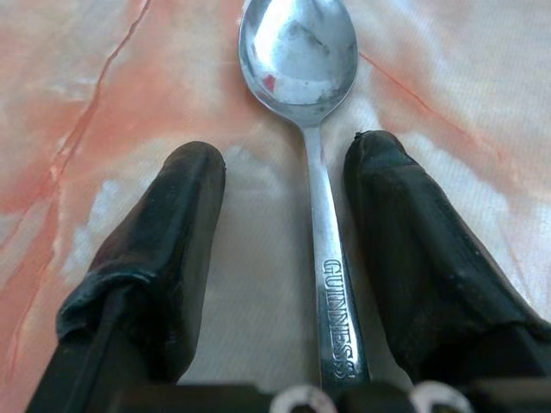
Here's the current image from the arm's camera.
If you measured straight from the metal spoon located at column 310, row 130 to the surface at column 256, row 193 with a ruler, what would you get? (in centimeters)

3cm

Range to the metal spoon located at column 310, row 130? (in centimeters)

11cm

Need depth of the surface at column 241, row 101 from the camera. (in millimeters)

119mm

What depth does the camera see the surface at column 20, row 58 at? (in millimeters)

143mm

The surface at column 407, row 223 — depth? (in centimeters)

7cm

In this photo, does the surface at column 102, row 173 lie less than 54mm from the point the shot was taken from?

No

